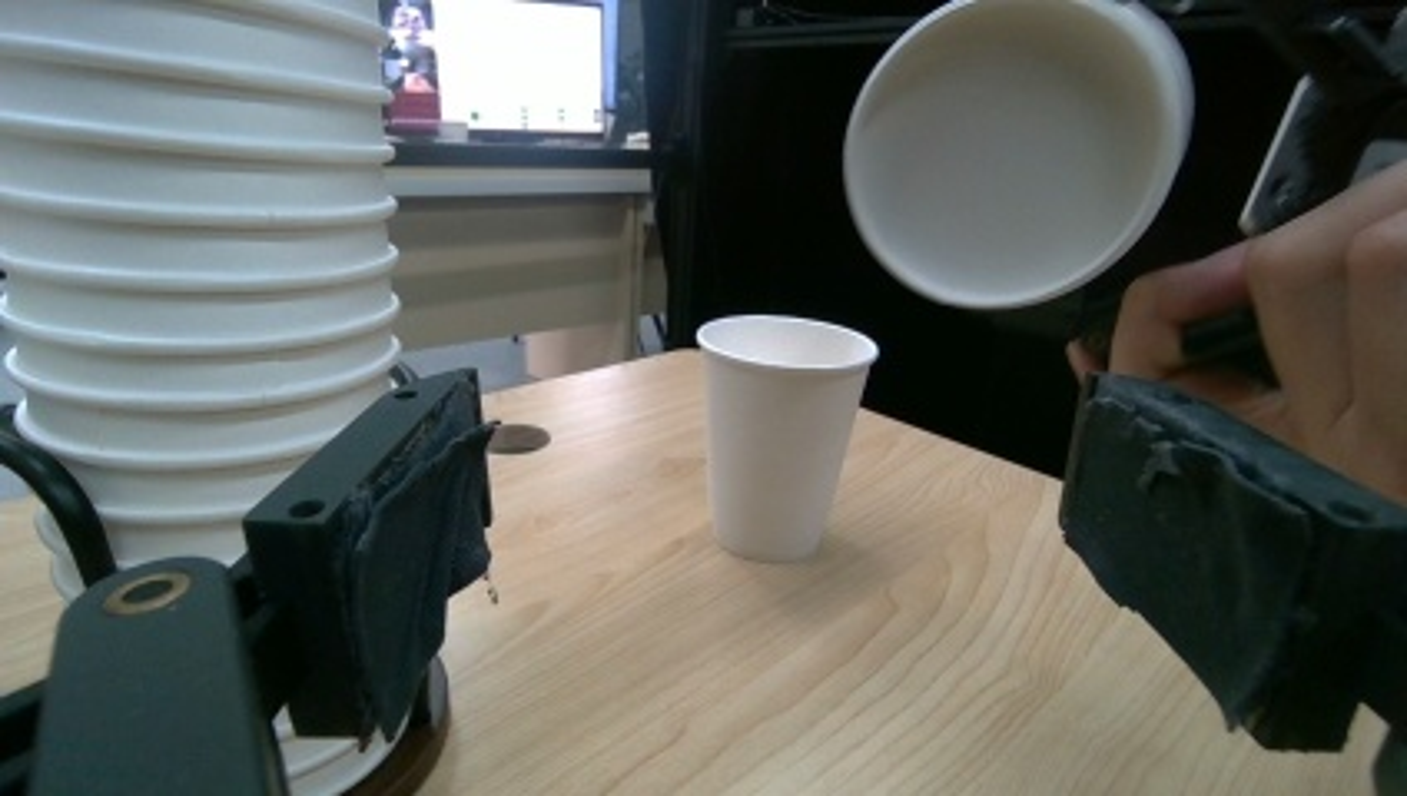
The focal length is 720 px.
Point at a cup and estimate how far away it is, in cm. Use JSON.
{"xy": [774, 373], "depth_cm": 32.0}
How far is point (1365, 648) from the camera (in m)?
0.065
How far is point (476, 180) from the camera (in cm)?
155.3
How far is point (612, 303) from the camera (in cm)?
203.1
